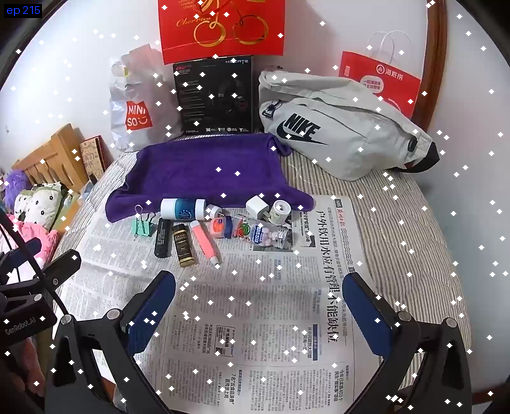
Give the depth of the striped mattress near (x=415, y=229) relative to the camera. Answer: That's 31.2 cm.
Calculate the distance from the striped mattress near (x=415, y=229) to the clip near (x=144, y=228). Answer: Roughly 52.3 cm.
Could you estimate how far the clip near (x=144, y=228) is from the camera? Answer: Estimated at 30.0 cm.
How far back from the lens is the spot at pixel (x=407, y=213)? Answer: Approximately 34.3 cm.
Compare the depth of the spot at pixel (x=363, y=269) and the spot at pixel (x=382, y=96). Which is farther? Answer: Farther: the spot at pixel (x=382, y=96)
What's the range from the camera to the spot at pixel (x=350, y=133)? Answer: About 32.1 cm.
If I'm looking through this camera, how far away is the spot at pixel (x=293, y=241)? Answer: Depth: 30.1 cm.
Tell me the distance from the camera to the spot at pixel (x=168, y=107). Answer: 43.8 cm, roughly.
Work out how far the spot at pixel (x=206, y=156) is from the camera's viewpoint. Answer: Maybe 44.6 cm.
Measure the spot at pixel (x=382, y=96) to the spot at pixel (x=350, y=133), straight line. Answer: 22.8 cm or so.
